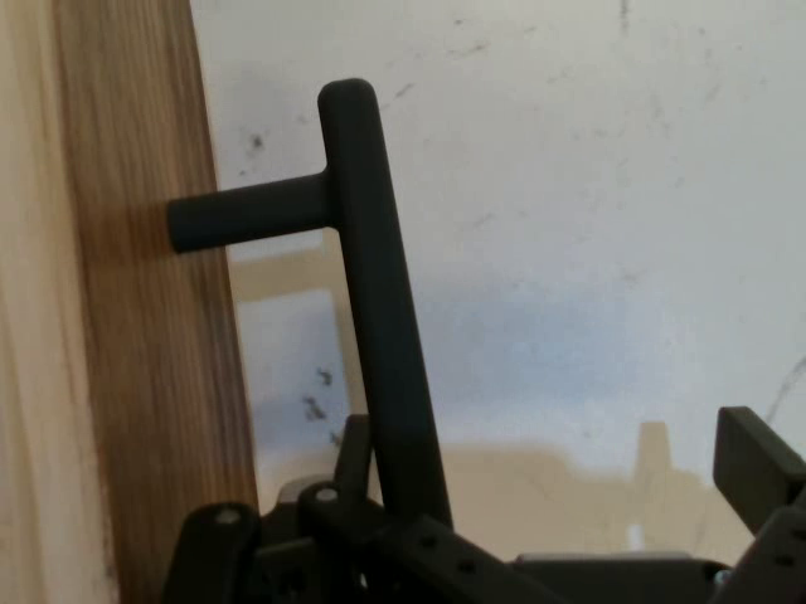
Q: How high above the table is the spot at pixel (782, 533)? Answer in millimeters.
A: 130
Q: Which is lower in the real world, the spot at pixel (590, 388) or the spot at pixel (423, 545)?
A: spot at pixel (590, 388)
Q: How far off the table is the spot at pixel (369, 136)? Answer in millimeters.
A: 77
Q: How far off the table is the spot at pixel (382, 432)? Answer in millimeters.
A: 76
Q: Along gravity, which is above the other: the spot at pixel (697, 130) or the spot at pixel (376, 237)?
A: spot at pixel (376, 237)
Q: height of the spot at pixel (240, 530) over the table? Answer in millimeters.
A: 127
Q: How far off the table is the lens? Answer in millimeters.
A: 245
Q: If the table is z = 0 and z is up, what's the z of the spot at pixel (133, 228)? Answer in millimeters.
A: 91
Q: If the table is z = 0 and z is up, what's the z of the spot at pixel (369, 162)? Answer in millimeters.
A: 77
